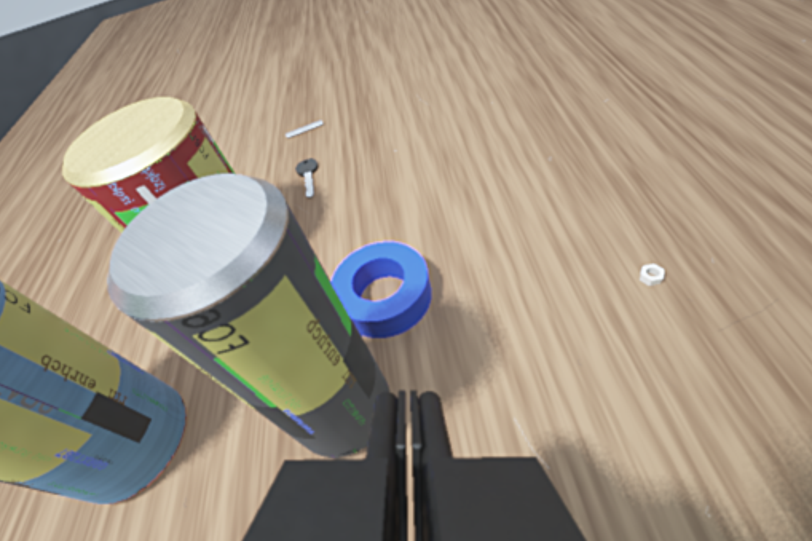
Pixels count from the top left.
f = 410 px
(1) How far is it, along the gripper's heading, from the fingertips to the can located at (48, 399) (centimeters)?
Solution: 5.2
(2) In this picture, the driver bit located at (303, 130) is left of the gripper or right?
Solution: left
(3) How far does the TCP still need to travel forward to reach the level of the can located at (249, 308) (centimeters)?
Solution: 0.7
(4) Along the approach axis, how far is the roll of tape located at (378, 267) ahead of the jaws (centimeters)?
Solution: 15.8
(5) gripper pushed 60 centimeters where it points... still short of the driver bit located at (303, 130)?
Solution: No.
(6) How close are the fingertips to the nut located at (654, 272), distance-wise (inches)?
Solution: 7.4
